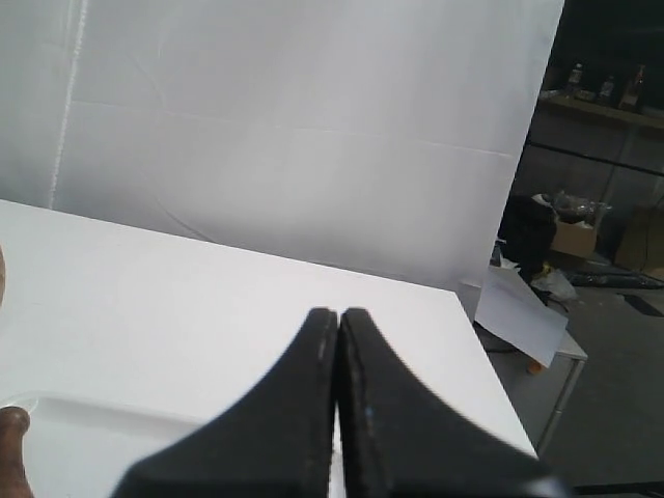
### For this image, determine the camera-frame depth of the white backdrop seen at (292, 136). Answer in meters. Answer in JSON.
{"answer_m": 0.760}

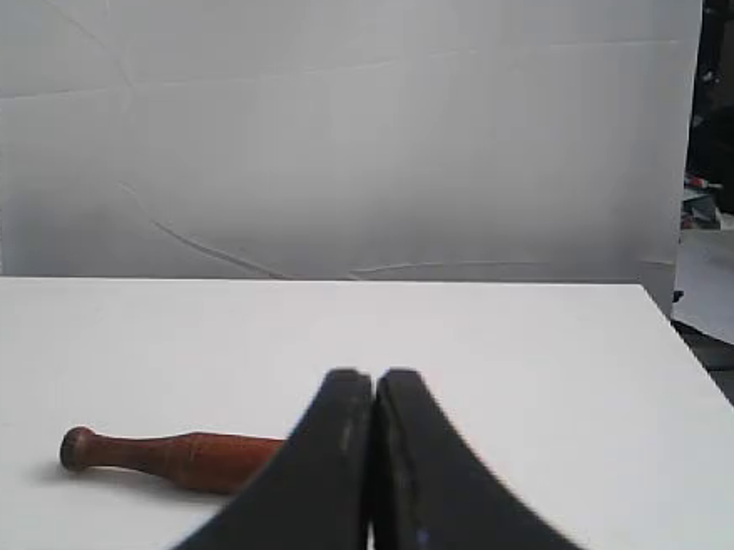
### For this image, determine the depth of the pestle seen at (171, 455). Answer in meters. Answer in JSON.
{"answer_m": 0.460}

